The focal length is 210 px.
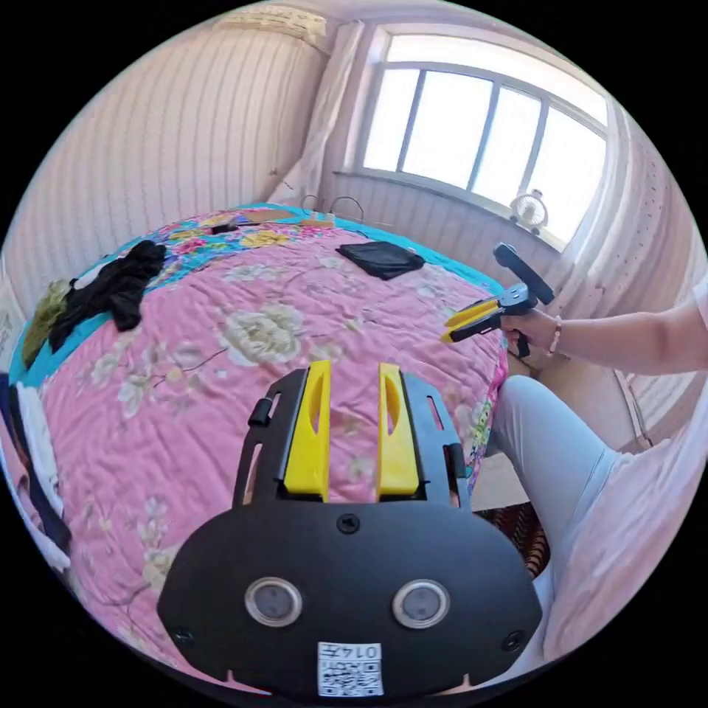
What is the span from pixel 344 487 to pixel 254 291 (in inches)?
16.41

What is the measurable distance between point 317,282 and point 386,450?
47.2cm

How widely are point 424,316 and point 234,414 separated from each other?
0.414m

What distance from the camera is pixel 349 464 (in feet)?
0.723

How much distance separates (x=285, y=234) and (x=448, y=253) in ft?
3.460

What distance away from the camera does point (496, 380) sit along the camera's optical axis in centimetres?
38.6

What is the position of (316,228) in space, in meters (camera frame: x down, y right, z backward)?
(-0.617, -0.185, -0.839)

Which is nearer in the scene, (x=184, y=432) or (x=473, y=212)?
(x=184, y=432)

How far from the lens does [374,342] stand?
1.178 ft

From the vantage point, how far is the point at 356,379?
303mm

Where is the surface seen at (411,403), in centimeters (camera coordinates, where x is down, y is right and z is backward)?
(1.9, 2.5, -9.2)

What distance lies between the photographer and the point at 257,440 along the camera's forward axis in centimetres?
7.4

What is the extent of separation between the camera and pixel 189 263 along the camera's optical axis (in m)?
0.480

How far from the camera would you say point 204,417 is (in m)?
0.223

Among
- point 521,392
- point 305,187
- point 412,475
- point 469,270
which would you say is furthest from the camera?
point 305,187

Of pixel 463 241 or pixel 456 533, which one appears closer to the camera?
pixel 456 533

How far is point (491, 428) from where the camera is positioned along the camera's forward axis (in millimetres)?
404

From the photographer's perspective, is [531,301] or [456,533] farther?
[531,301]

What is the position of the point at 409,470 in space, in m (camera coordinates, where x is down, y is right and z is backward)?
(0.038, 0.018, -0.065)

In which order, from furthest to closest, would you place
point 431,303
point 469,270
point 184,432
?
point 469,270, point 431,303, point 184,432

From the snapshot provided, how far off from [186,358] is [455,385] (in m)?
0.454

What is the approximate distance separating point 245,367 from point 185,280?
381 mm

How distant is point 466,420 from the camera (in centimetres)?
30.0
